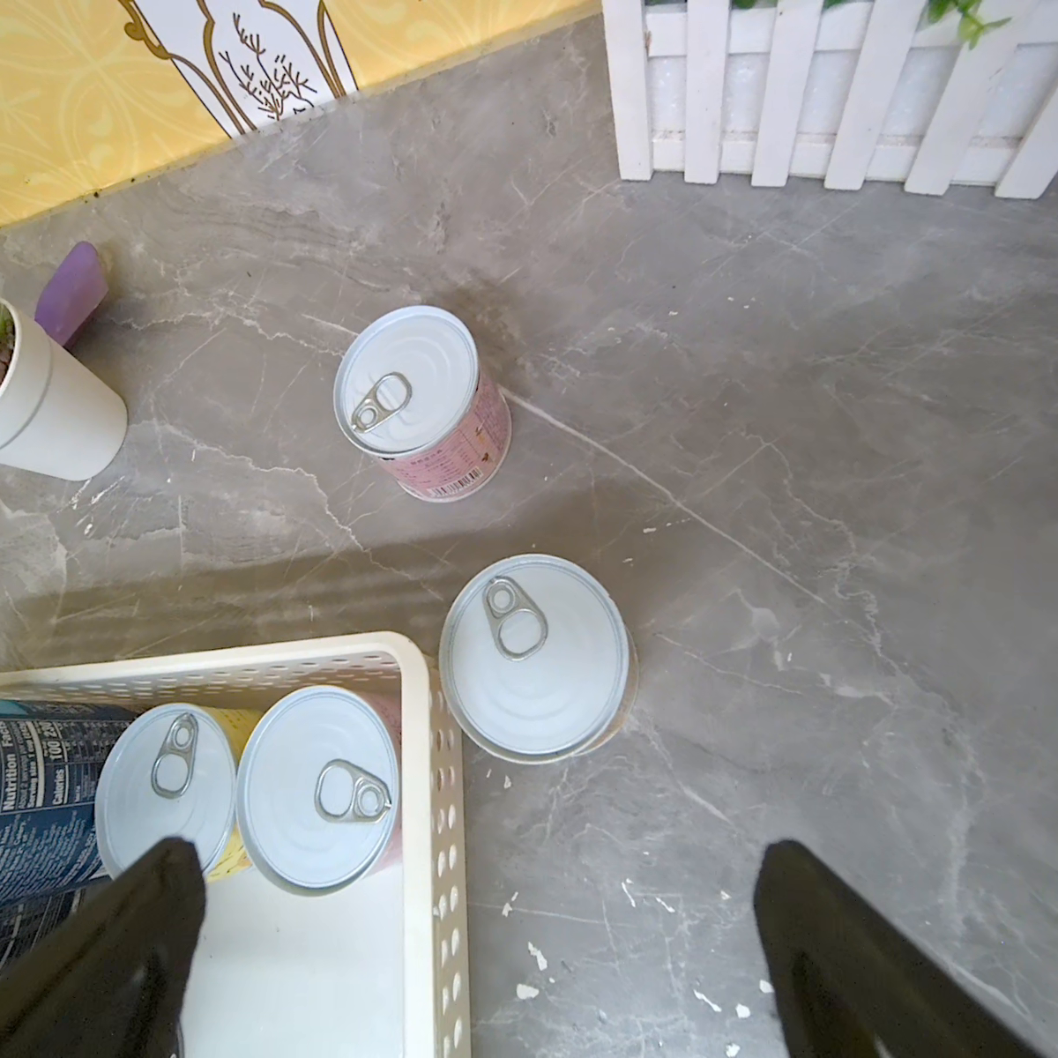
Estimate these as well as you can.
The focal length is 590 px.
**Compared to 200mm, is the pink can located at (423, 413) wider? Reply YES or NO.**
NO

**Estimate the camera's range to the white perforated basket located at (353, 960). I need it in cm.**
~28.1cm

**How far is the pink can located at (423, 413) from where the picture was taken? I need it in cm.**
~28.2cm

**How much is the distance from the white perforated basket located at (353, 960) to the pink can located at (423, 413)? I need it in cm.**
~24.4cm

